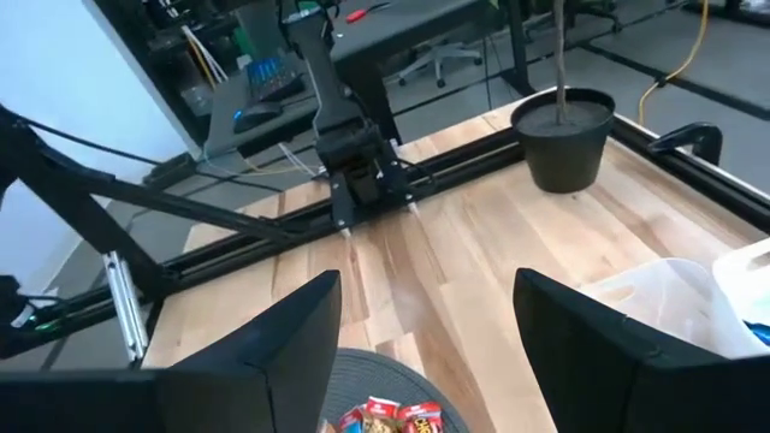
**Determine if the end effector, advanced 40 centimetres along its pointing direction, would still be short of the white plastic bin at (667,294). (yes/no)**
no

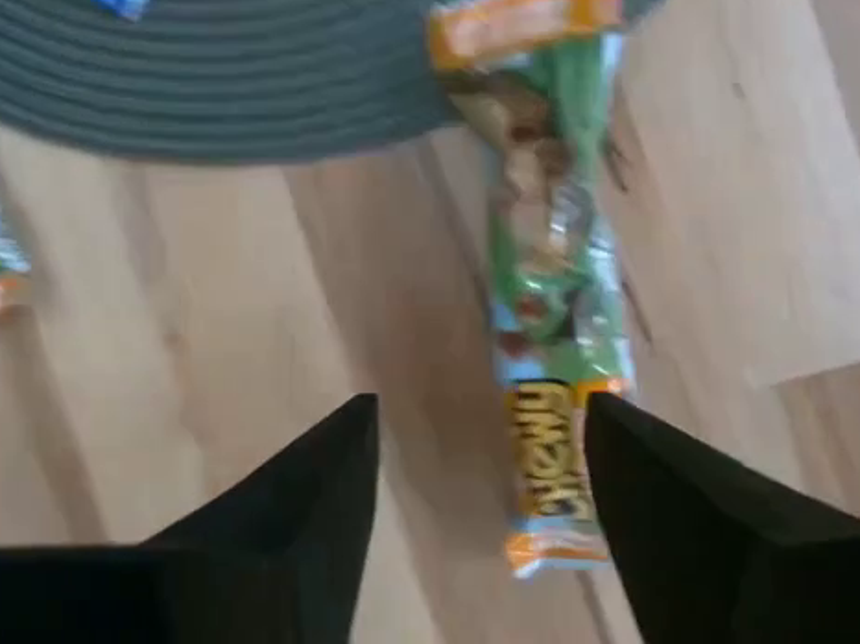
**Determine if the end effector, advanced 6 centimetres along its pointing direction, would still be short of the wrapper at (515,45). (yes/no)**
no

